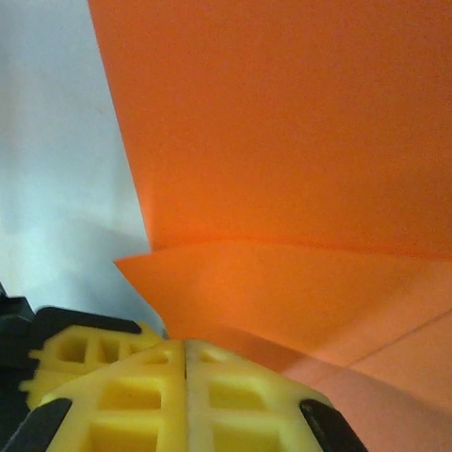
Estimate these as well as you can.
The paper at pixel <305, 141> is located 60 mm from the end effector's fingertips.
